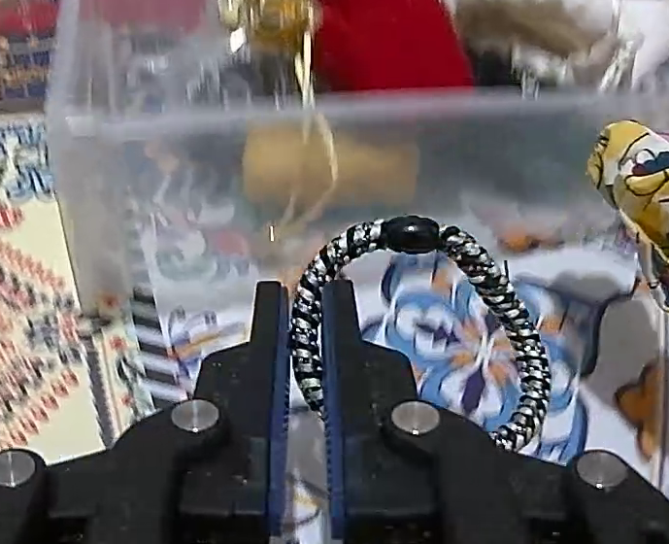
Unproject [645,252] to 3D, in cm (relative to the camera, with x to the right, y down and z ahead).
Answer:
(8.9, -0.2, 15.6)

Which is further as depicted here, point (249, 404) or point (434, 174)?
point (434, 174)

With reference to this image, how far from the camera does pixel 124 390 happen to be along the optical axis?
0.166 metres

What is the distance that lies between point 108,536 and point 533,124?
6.52 inches

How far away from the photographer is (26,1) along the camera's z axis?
1.010ft

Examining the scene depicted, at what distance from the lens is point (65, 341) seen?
0.561 ft

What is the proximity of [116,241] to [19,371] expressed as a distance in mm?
52

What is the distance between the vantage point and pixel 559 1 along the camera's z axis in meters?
0.193

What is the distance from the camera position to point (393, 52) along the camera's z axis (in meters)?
0.199

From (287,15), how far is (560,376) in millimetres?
153

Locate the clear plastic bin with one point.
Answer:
(308, 125)

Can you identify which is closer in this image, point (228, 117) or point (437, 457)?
point (437, 457)

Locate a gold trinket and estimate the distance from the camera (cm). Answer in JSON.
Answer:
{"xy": [279, 2], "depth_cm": 18.1}

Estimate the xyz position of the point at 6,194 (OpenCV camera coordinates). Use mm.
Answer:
(-125, -25, 202)

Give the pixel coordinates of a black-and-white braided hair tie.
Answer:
(420, 328)

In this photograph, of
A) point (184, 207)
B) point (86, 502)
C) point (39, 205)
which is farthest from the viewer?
point (39, 205)

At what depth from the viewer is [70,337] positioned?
0.565ft

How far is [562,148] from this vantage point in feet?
0.637

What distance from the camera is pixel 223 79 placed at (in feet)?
0.633

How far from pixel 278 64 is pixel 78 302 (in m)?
0.103

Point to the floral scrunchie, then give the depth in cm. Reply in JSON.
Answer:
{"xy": [662, 184], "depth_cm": 14.9}
